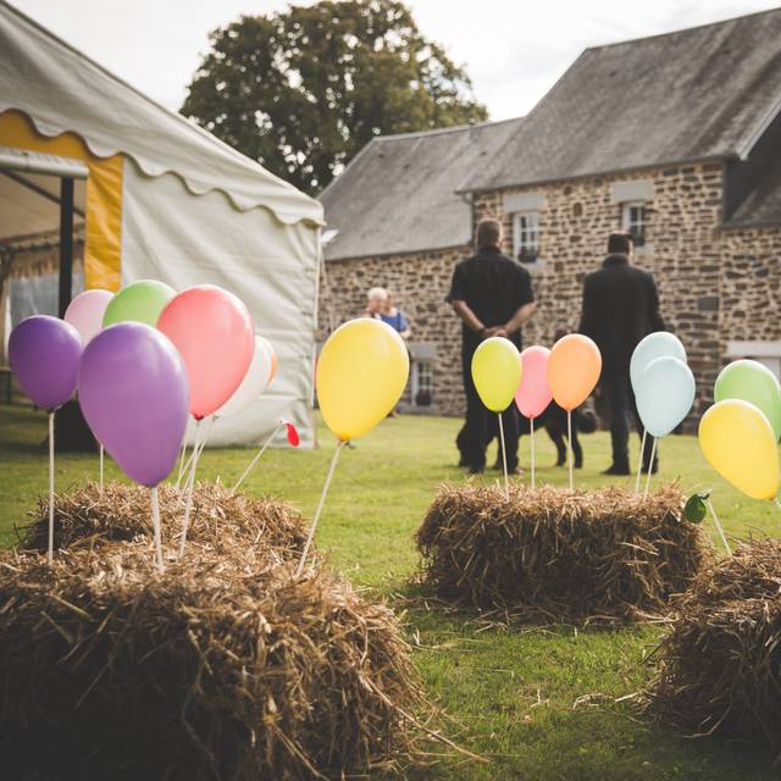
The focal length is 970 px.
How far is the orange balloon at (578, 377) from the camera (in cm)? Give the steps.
Opposite edges: (573, 333), (573, 409)
True span ≈ 33.9 cm
Apparent span = 409 - 333 = 76 px
Distance = focal length * true span / apparent span = 970 * 33.9 / 76 = 432.7 cm
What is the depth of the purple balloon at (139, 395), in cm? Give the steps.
Opposite edges: (136, 323), (137, 483)
True span ≈ 35.8 cm
Apparent span = sqrt((137 - 136)^2 + (483 - 323)^2) = 160 px
Distance = focal length * true span / apparent span = 970 * 35.8 / 160 = 217.0 cm
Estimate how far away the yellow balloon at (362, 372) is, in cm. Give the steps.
Opposite edges: (359, 317), (359, 438)
True span ≈ 33.0 cm
Apparent span = 438 - 317 = 121 px
Distance = focal length * true span / apparent span = 970 * 33.0 / 121 = 264.5 cm
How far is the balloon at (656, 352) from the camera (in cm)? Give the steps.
Opposite edges: (629, 372), (685, 349)
True span ≈ 26.5 cm
Apparent span = sqrt((685 - 629)^2 + (372 - 349)^2) = 61 px
Distance = focal length * true span / apparent span = 970 * 26.5 / 61 = 421.4 cm
